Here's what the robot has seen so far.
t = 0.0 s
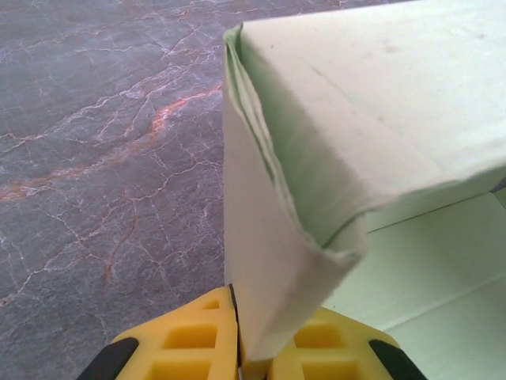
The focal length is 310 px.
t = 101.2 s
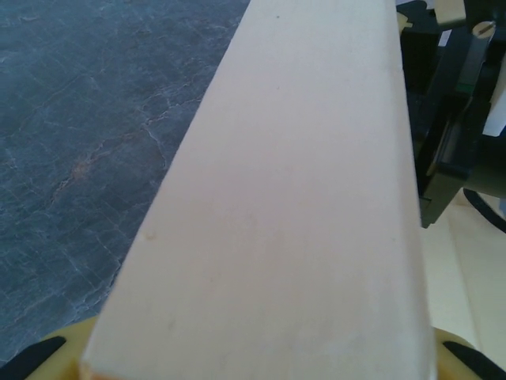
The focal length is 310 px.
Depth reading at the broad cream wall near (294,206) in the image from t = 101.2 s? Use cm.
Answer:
About 7.2 cm.
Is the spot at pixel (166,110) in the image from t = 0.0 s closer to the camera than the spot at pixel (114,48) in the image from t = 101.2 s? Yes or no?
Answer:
Yes.
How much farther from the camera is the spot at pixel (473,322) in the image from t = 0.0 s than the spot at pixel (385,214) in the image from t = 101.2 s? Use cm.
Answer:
5.6 cm.
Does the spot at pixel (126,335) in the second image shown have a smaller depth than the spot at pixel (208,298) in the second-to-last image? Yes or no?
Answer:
Yes.
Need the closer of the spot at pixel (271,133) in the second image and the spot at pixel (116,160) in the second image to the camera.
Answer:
The spot at pixel (271,133) in the second image.
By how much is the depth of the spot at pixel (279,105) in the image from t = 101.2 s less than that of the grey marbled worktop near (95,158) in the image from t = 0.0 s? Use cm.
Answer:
6.2 cm.
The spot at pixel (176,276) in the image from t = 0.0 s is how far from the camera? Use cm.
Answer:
About 12.6 cm.
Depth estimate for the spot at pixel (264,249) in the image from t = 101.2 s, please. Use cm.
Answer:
About 6.7 cm.
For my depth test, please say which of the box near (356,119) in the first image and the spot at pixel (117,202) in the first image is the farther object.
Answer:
The spot at pixel (117,202) in the first image.
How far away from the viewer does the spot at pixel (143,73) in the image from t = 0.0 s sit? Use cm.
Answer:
About 19.4 cm.
